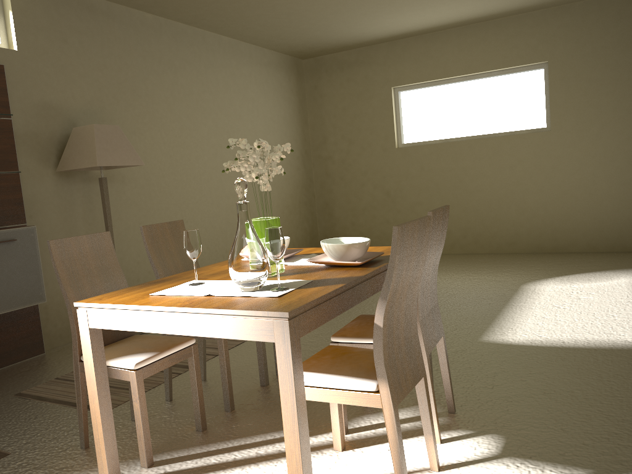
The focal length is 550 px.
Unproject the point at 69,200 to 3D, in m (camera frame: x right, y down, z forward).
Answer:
(-2.10, -0.31, 4.65)

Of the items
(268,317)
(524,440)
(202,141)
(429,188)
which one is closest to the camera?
(268,317)

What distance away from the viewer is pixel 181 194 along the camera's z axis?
5864mm

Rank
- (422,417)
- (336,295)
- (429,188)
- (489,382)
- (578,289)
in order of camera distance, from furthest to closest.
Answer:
(429,188), (578,289), (489,382), (422,417), (336,295)

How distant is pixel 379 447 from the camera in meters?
2.40

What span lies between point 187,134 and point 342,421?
4.33 meters

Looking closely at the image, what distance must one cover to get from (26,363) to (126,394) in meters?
1.35

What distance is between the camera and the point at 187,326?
191cm

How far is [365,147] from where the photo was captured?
7964 millimetres

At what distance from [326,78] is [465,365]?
5.79 metres

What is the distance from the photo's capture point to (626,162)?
6.43 meters

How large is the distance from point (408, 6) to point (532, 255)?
3374 millimetres

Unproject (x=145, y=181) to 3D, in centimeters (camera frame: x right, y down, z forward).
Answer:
(-168, -55, 542)

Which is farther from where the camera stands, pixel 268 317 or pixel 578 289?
pixel 578 289

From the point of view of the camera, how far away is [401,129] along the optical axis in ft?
25.6

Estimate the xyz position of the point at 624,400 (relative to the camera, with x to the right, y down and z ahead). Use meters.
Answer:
(1.49, 0.79, 2.64)

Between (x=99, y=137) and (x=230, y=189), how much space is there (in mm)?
2355

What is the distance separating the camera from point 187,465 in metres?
2.40

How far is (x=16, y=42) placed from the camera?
168 inches

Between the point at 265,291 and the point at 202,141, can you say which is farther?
the point at 202,141

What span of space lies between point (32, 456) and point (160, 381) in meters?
0.96

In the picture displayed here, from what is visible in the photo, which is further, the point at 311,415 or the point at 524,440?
the point at 311,415

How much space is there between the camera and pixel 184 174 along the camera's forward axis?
591 centimetres
